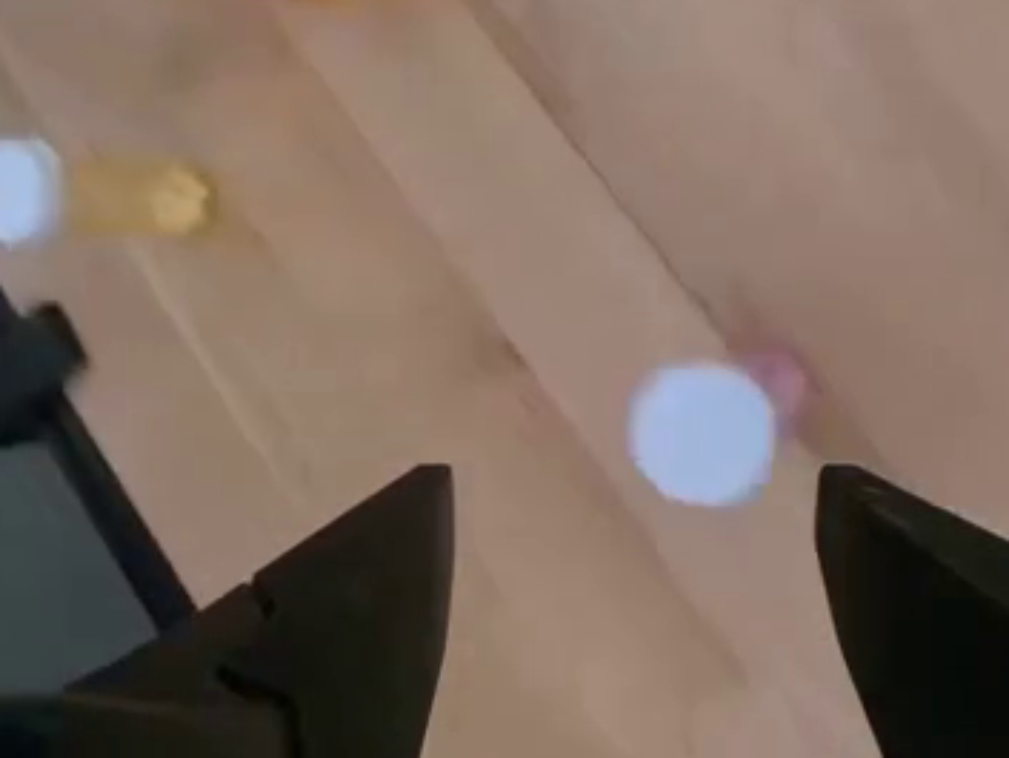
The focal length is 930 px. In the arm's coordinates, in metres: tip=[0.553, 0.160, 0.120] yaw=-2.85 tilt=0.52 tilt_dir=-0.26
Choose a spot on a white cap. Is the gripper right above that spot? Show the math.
White cap: at (701, 410)
Spot straight below the gripper: (766, 419)
Gap right in the image ≈ -0.011 m
Gap up in the image ≈ 0.001 m
Image right, in the arm's axes = (cos(yaw), sin(yaw)) = (cos(-2.85), sin(-2.85)) = (-0.958, -0.287)
Image up, in the arm's axes = (-sin(yaw), cos(yaw)) = (0.287, -0.958)
Move = gap right × image right + gap up × image up = -0.011 × (-0.958, -0.287) + 0.001 × (0.287, -0.958) = (0.011, 0.002) m
New position = tip + move = (0.553, 0.160) + (0.011, 0.002) = (0.564, 0.162) m
Length of the move = √(0.011² + 0.002²) = 0.011 m
Lined up (within 0.02 m)? 0.011 < 0.02, so yes
